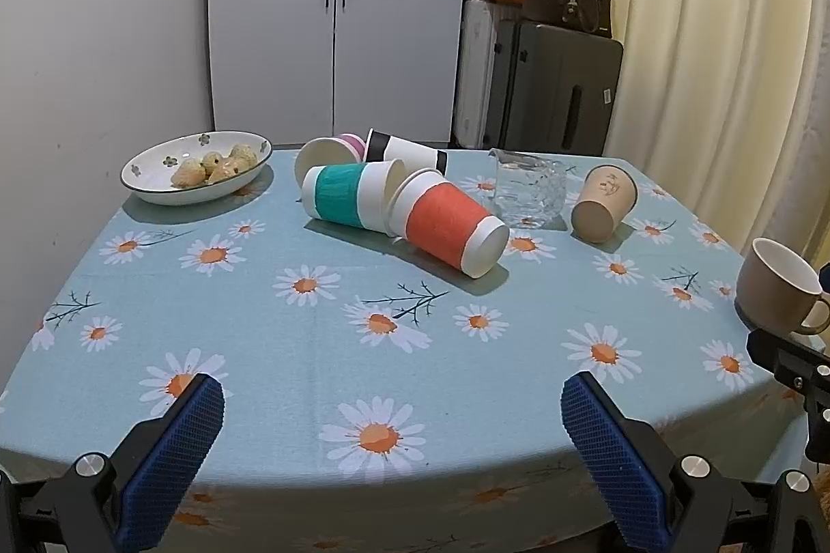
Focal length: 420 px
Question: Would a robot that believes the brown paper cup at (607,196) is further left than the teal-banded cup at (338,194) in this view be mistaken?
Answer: yes

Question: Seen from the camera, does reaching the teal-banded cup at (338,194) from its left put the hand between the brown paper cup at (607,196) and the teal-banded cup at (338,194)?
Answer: no

